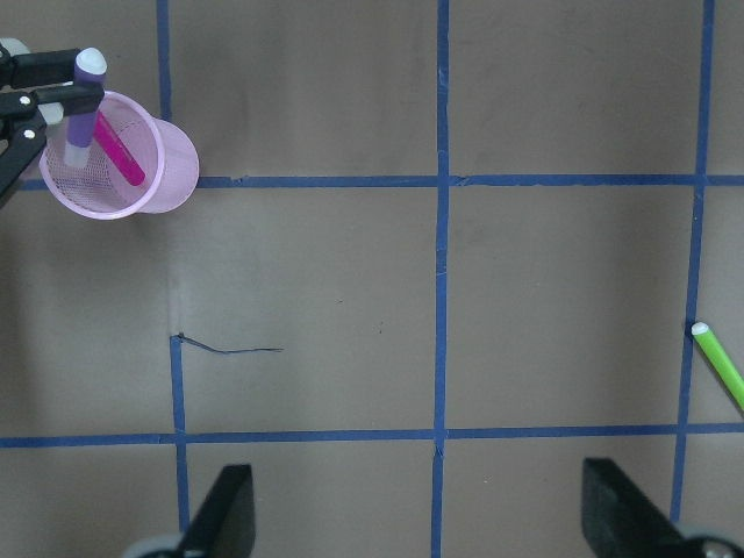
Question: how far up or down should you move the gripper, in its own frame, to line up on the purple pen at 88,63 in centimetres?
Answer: 15.9 cm up

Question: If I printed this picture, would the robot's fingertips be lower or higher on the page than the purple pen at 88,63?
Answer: lower

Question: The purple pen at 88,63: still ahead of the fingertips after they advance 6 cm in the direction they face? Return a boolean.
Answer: true

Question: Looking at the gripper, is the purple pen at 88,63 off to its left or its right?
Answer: left

